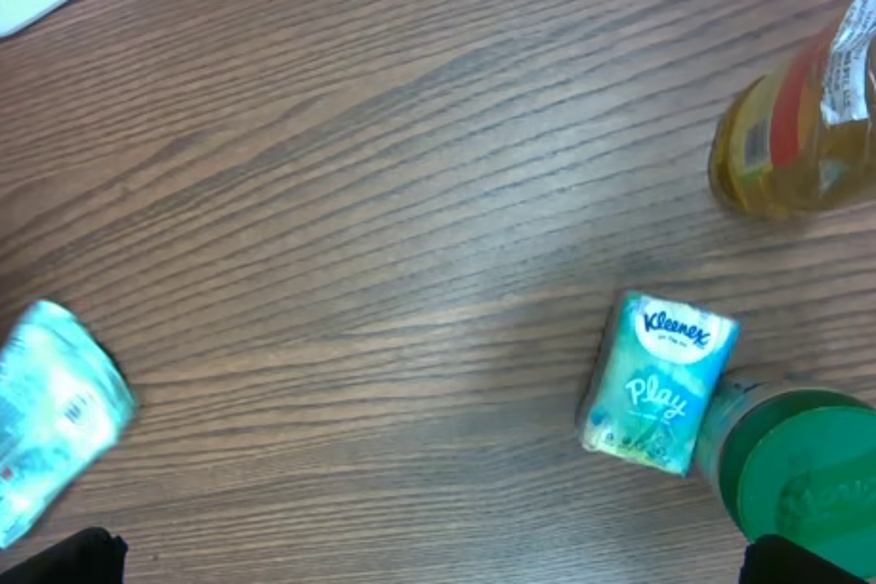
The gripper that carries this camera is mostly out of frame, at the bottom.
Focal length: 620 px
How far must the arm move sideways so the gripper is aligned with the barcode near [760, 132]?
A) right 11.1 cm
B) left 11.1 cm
A

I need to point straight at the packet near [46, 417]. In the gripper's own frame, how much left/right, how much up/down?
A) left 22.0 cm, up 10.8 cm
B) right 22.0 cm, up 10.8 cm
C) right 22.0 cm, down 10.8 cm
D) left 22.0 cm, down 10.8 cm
D

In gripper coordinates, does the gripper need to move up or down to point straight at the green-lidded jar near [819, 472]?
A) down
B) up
A

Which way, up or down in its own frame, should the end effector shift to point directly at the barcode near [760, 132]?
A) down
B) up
B

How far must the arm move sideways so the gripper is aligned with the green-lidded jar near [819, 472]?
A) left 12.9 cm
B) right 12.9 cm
B

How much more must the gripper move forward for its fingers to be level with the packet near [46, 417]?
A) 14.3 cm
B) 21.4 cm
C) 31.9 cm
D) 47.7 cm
B

